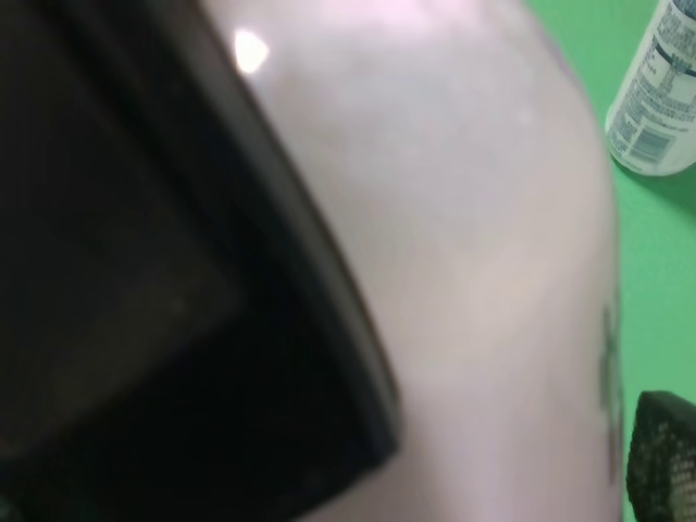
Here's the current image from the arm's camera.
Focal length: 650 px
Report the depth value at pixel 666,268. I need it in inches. 12.3
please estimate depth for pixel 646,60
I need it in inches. 10.6
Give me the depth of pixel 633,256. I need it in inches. 12.5
